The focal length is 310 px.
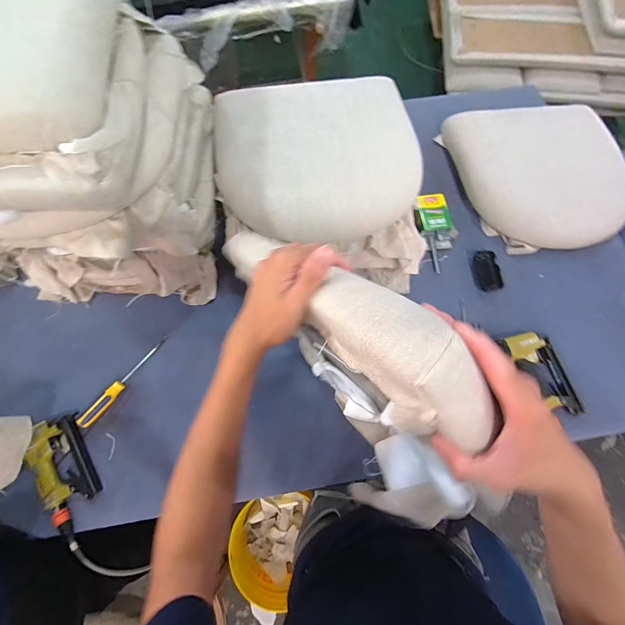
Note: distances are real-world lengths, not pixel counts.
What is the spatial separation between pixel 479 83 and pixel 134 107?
79.48 inches

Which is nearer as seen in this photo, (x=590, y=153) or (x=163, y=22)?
(x=590, y=153)

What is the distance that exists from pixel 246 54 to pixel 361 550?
285.8 cm

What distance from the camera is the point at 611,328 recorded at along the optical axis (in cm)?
75.5

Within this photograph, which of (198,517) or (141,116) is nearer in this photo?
(198,517)

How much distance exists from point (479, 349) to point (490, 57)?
217.6 cm

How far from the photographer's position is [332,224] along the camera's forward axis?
0.592m

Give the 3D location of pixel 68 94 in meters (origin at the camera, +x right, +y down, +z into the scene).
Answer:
(-0.306, -0.274, 0.387)

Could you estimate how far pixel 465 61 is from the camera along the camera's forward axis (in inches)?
65.91

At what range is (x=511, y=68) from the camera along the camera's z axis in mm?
1702

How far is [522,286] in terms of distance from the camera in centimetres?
77.3

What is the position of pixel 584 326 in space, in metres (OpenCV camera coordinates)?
(0.667, 0.034, 0.756)

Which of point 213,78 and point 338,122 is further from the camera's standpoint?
point 213,78

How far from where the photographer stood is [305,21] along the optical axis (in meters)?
1.281

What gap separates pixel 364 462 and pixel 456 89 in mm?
2114

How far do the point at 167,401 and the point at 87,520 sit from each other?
0.265 metres

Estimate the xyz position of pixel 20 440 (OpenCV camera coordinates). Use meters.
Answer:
(-0.495, 0.217, 0.522)

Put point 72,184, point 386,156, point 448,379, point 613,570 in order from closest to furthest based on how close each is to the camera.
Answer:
point 448,379
point 613,570
point 72,184
point 386,156

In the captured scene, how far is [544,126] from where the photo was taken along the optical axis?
82.9 cm

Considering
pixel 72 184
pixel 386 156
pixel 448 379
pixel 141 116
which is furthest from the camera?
pixel 386 156

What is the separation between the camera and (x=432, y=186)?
2.970 feet

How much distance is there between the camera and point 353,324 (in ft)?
0.775

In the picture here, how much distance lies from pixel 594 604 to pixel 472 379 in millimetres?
289
